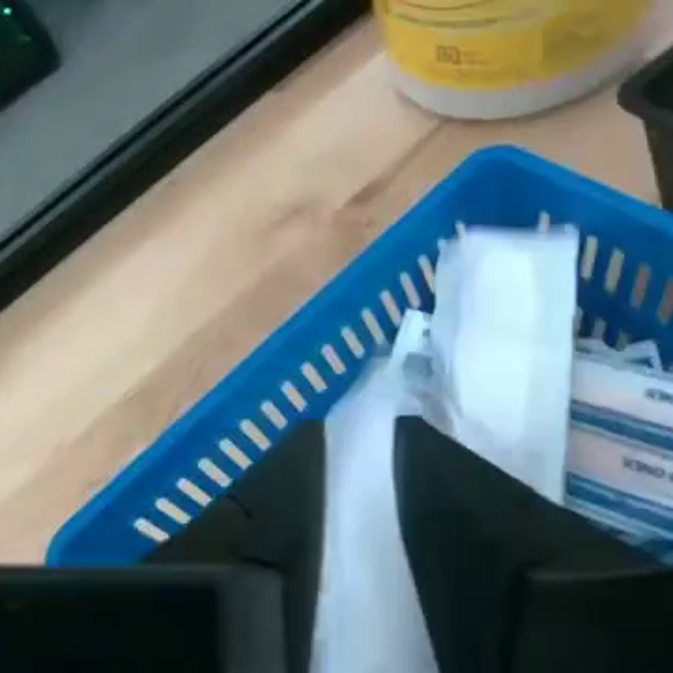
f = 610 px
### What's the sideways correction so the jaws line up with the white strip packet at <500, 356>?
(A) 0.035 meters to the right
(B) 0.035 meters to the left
(A)

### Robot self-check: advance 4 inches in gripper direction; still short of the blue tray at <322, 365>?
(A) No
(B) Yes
(A)

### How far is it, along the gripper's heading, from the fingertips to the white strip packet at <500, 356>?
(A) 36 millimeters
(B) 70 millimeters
(A)

